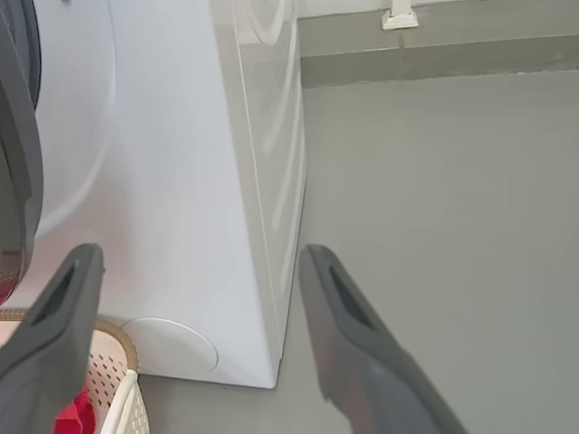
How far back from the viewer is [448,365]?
586mm

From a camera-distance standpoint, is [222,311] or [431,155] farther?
[431,155]

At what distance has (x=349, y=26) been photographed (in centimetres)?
122.7

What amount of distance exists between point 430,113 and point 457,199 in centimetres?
27.5

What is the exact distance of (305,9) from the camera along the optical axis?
1274 millimetres

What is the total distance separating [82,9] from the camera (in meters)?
0.31

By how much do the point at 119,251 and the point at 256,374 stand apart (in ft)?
0.67

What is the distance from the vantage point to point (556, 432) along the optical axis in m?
0.52

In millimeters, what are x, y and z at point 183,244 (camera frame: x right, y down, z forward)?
(-90, 23, 409)

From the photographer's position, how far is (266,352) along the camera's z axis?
500 mm

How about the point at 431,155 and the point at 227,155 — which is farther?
the point at 431,155

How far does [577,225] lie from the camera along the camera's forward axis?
0.75 meters

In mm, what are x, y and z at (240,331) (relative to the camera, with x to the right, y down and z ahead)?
(-49, 111, 479)

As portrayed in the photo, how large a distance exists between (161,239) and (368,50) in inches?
33.32

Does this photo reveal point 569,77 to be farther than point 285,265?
Yes

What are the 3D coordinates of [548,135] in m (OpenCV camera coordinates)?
(0.423, -0.137, 0.926)

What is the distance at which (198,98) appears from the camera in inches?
12.76

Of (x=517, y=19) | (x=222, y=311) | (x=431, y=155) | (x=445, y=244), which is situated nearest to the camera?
(x=222, y=311)

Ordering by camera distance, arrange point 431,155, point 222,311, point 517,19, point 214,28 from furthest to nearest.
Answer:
point 517,19
point 431,155
point 222,311
point 214,28

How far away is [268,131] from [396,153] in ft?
1.62

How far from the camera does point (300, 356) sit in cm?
59.6

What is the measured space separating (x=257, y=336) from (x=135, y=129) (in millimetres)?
242

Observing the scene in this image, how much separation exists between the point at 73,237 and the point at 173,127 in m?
0.16
